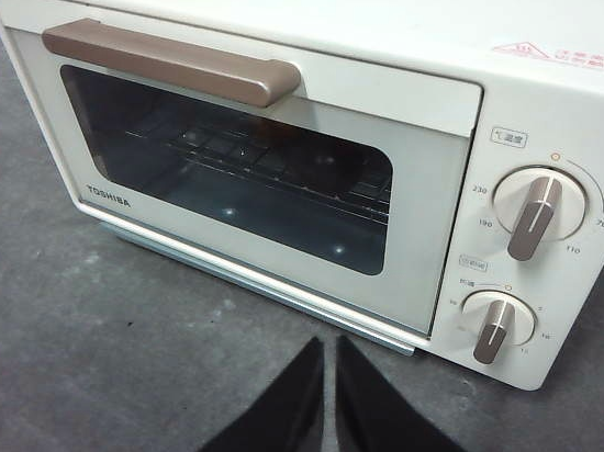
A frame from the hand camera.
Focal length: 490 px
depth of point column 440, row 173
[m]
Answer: Looks like 0.218m.
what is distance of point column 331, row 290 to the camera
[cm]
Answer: It's 31.3cm away.
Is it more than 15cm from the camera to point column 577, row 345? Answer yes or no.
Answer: Yes
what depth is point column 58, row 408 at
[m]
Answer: About 0.308m.
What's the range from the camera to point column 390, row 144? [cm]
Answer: Estimated at 22.2cm.
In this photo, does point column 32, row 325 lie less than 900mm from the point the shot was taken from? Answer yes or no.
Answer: Yes
